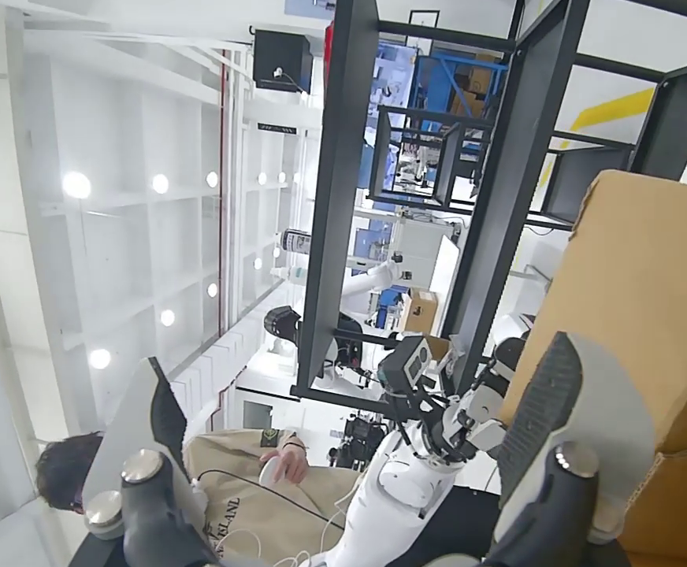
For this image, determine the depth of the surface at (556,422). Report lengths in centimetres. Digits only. 7.7
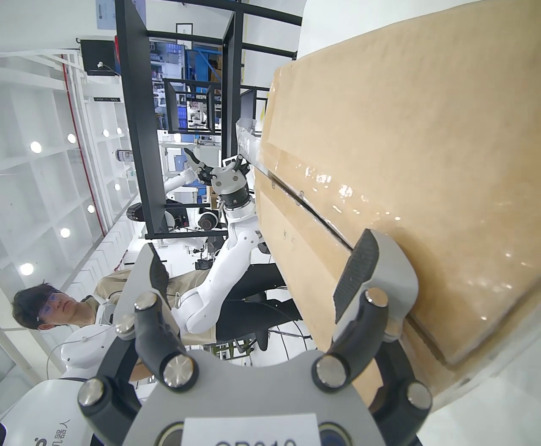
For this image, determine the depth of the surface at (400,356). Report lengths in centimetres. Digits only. 7.2
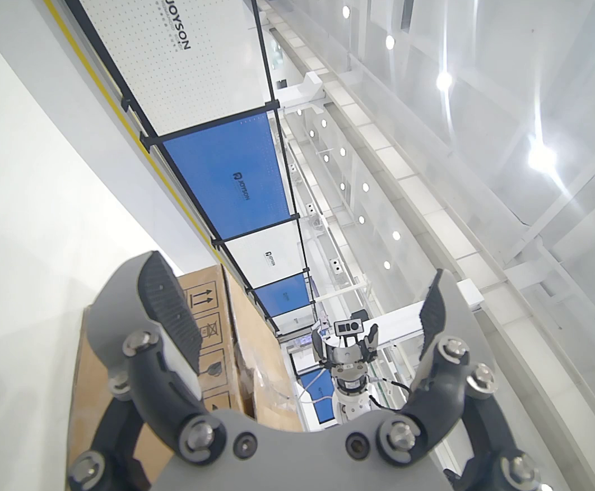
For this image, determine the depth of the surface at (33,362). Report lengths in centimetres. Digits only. 21.6
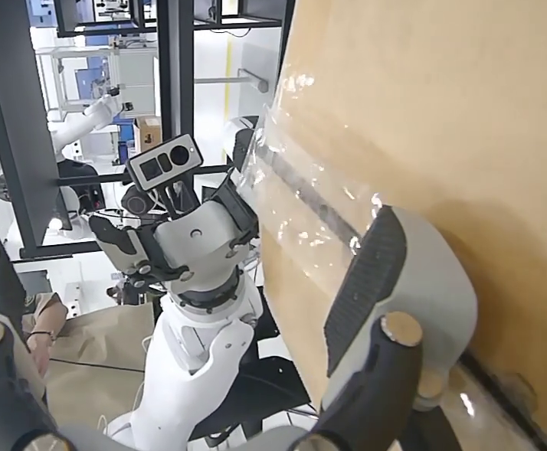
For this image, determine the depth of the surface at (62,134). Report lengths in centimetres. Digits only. 122.4
